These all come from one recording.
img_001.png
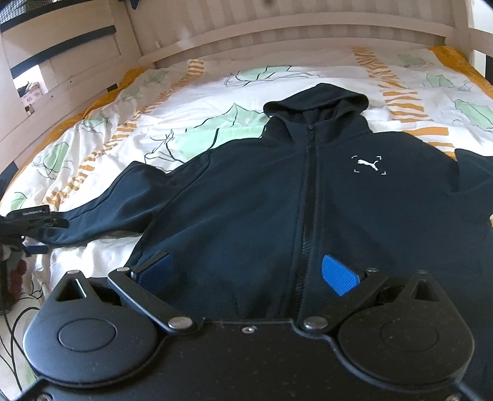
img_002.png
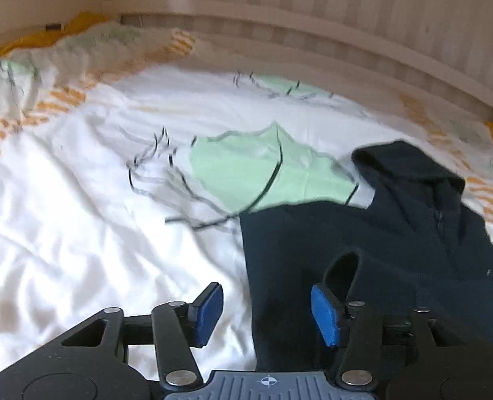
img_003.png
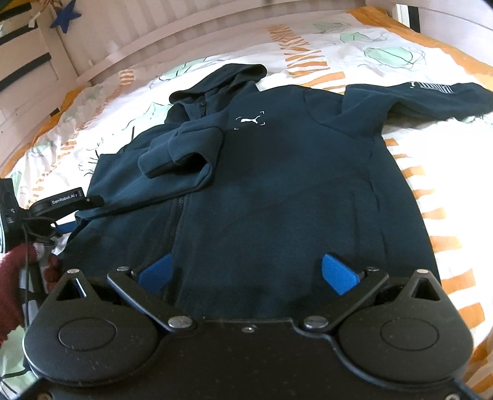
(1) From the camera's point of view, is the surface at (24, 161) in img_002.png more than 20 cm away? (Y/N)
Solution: Y
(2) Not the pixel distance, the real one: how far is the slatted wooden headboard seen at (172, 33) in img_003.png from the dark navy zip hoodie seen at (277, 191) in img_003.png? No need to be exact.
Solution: 119 cm
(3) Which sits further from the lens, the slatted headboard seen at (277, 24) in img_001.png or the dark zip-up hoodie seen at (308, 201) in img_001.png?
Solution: The slatted headboard
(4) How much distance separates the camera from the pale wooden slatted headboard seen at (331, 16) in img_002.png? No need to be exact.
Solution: 90 cm
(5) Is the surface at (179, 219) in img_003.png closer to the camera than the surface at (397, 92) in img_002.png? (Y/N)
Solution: Y
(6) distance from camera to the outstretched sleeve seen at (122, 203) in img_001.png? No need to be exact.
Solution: 30 cm
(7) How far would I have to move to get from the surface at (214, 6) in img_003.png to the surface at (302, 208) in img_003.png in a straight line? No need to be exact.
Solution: 117 cm
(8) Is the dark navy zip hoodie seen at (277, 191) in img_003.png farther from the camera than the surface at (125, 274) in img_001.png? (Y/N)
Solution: Y
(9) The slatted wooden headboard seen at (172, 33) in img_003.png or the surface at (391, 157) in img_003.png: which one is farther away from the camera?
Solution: The slatted wooden headboard seen at (172, 33) in img_003.png
